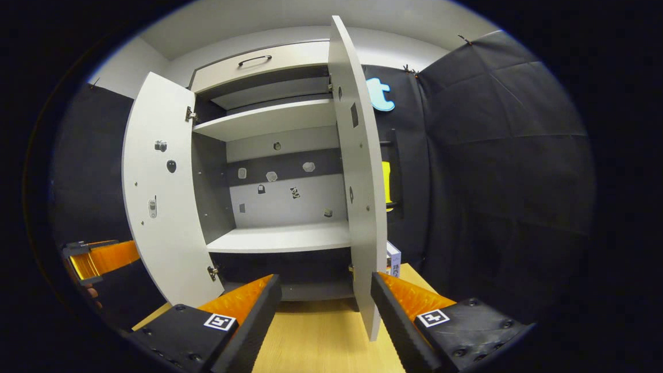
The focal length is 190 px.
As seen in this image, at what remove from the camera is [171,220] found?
319mm

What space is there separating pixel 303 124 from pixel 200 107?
16.21 inches

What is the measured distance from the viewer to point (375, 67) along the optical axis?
94.2 centimetres

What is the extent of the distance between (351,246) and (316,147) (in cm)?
46.0

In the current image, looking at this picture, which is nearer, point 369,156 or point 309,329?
point 369,156

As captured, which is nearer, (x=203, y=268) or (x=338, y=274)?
(x=203, y=268)

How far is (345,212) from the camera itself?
736 millimetres

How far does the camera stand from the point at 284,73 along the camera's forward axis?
476 millimetres

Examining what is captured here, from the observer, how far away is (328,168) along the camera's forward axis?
72.5 cm

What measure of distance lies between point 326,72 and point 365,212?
1.812 ft

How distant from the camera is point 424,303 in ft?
0.26

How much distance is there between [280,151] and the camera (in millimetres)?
712

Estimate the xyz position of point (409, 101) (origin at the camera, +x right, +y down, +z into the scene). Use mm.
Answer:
(499, -612, 971)

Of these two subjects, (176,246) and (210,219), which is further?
(210,219)

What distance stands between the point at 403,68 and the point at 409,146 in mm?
686

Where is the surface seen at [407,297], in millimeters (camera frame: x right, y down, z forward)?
(52, 82, 92)

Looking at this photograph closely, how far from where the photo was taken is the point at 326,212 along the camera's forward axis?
2.402 feet

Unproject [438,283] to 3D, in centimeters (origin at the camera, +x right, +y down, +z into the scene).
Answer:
(70.1, 69.1, 88.2)

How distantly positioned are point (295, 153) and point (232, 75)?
429 millimetres

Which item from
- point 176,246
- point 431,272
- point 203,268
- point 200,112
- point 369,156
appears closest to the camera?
point 369,156

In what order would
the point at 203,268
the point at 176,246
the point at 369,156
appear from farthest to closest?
the point at 203,268
the point at 176,246
the point at 369,156

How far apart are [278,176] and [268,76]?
1.440 feet

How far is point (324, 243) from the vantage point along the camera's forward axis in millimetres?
481
